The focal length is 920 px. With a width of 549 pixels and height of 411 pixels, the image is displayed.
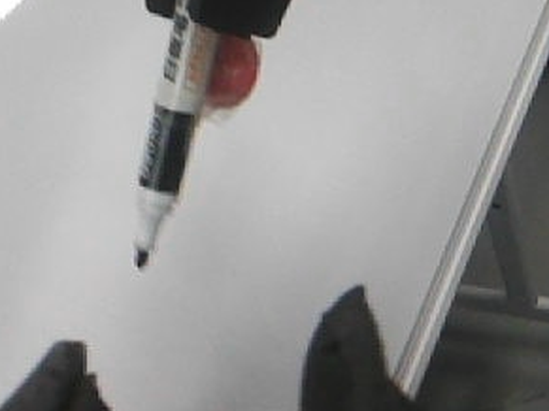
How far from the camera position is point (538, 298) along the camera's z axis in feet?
4.405

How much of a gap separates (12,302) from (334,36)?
24.6 centimetres

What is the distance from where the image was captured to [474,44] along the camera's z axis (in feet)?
2.072

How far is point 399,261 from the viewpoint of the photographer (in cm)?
54.3

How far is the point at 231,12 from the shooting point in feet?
0.858

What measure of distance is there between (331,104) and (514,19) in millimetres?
208

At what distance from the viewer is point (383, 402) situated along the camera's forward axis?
104mm

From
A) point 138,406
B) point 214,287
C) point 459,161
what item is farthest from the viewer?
point 459,161

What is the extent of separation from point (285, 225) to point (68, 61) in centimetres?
14.2

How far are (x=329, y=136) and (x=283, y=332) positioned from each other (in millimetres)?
119

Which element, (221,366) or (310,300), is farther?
(310,300)

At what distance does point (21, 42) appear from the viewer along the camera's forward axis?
0.444m

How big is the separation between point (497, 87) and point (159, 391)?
337mm

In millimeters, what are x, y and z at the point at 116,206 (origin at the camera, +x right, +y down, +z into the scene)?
(-77, 0, 447)

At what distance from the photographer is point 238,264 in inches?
18.50

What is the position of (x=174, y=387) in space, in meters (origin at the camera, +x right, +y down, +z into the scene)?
(-0.048, 0.087, 0.439)

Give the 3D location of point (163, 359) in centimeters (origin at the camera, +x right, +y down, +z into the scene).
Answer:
(-5.3, 7.3, 44.0)

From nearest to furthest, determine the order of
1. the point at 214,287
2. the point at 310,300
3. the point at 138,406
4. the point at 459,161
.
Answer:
the point at 138,406 → the point at 214,287 → the point at 310,300 → the point at 459,161

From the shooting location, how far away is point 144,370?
1.422 feet

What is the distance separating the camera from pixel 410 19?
589mm

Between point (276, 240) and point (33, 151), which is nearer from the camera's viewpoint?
point (33, 151)

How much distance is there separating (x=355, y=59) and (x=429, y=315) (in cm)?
15.6
